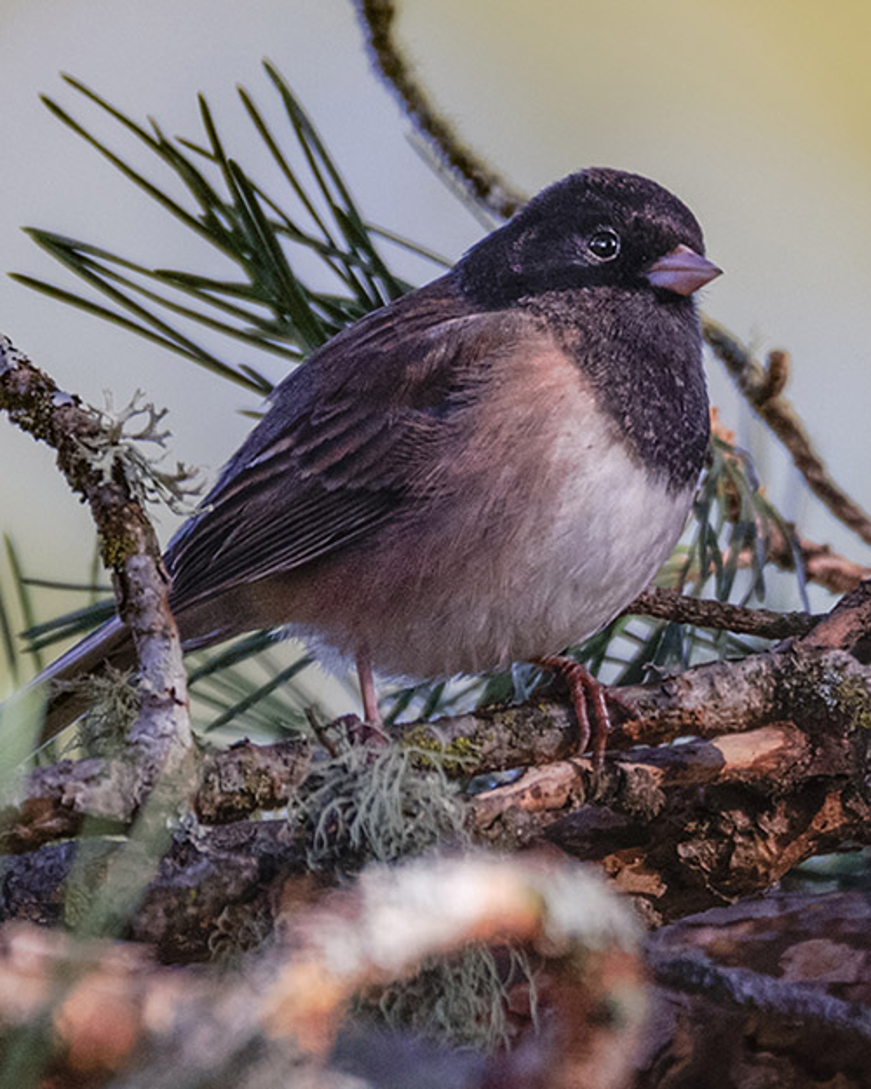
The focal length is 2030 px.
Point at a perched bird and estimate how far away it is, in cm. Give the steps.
Location: (471, 457)
Edges: (53, 676), (711, 263)
Size in the image = sqrt((711 - 53)**2 + (676 - 263)**2) = 777 px
Actual size ~ 12.2 cm
Distance = focal length * actual size / size in the image = 2030 * 12.2 / 777 = 31.9 cm
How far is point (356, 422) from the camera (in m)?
0.326
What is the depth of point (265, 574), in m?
0.316
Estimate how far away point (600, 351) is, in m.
0.321
